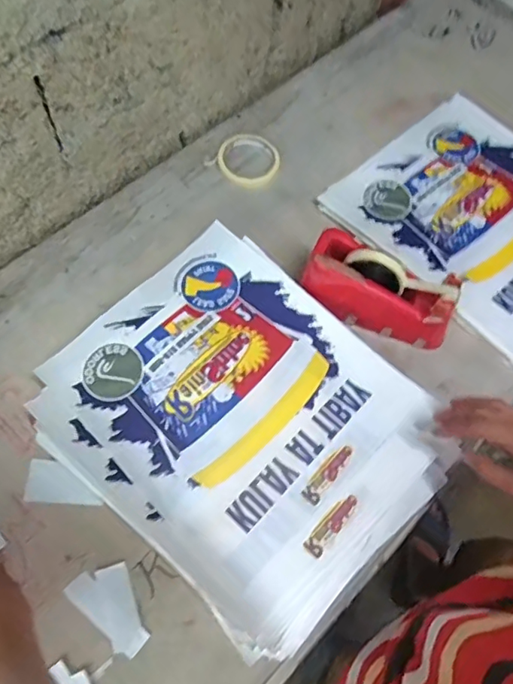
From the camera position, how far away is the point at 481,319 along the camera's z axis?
0.72 m

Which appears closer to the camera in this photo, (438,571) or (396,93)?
(396,93)

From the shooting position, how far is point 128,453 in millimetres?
608

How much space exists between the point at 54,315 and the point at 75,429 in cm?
18.1

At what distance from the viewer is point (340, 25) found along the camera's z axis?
106.9 centimetres

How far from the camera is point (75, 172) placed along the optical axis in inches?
30.34

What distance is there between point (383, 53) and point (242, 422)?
0.79 m

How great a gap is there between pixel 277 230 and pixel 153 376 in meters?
0.30

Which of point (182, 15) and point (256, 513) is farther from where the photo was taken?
point (182, 15)

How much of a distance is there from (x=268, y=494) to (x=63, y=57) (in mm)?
569

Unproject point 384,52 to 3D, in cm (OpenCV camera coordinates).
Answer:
(24.6, -55.4, 101.7)

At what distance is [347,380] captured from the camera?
2.159ft

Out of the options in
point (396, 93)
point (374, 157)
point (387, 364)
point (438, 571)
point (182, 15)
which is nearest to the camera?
point (387, 364)

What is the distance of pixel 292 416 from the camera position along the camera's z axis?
0.64m

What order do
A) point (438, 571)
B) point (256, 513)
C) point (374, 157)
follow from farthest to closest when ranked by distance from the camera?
1. point (438, 571)
2. point (374, 157)
3. point (256, 513)

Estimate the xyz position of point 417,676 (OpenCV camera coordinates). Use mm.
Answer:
(135, 280, 443)

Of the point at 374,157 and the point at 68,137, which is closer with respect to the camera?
the point at 68,137

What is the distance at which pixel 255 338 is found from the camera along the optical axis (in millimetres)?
681

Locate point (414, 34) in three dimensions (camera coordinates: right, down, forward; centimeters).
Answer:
(31.2, -60.8, 105.0)

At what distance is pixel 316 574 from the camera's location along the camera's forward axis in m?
0.56

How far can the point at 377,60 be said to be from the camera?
0.99m

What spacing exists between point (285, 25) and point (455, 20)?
408 mm

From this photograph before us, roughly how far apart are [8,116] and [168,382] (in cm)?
37.1
